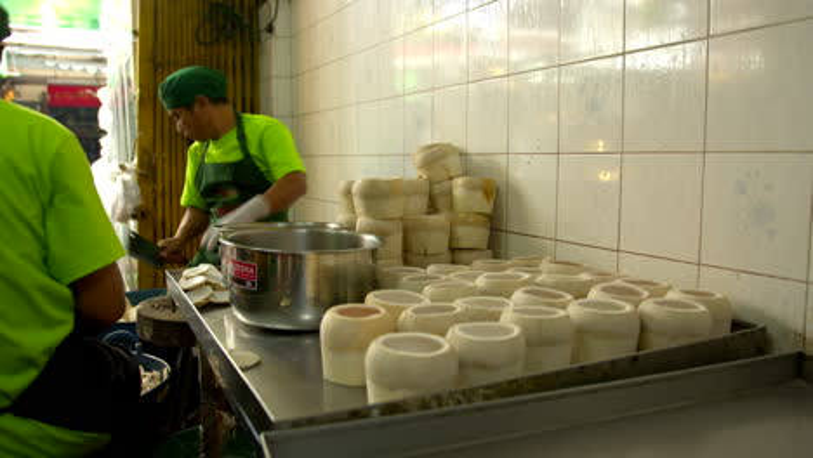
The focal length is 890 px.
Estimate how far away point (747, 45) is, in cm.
199.9
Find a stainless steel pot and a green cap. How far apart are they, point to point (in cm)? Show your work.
Stainless steel pot: pixel (296, 273), depth ≈ 199.4 cm
Green cap: pixel (191, 85), depth ≈ 322.7 cm
Offset in the image plane ≈ 81.5 cm
Depth offset = 322.7 − 199.4 = 123.3 cm
Distance = √(offset in the image plane² + depth offset²) = √(81.5² + 123.3²) = 147.8 cm
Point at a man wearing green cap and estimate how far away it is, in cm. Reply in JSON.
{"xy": [226, 162], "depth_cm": 342.8}
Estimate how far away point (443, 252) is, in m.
2.673
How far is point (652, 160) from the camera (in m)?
2.247
